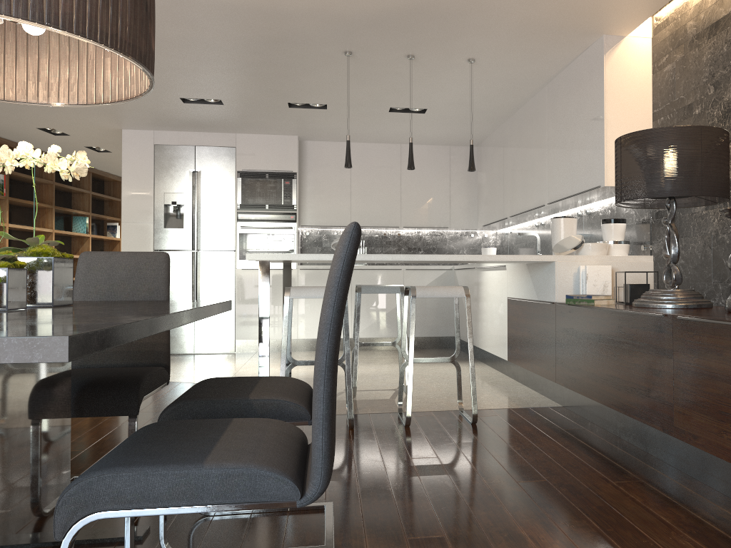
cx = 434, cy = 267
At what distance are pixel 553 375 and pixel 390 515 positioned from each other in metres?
2.19

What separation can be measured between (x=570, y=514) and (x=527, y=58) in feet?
11.5

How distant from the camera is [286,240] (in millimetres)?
7233

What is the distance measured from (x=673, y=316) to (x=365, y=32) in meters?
2.77

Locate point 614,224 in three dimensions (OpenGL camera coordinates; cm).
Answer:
(128, 31, -445)

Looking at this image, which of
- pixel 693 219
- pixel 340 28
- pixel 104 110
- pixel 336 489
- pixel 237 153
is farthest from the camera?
pixel 237 153

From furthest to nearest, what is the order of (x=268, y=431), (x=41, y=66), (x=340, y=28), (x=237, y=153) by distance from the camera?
1. (x=237, y=153)
2. (x=340, y=28)
3. (x=41, y=66)
4. (x=268, y=431)

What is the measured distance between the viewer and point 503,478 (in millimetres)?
2653

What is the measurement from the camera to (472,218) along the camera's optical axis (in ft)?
25.7

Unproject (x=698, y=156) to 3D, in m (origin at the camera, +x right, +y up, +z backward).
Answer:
(1.34, 0.56, -3.18)

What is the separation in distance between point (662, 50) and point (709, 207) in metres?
1.21

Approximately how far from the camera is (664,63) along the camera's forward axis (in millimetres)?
4154

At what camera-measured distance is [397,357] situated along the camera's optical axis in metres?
6.69

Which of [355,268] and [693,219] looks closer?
[693,219]

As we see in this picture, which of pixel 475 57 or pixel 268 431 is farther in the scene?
pixel 475 57

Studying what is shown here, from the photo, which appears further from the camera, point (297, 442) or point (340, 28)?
point (340, 28)

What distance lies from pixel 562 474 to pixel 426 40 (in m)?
3.03

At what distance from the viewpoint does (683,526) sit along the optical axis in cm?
214

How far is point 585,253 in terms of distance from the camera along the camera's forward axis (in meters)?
4.31

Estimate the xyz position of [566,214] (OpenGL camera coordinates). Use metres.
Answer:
(1.22, 0.49, -5.80)

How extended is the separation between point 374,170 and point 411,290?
4.31 metres

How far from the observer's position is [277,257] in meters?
3.88

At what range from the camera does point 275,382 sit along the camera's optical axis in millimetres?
2155
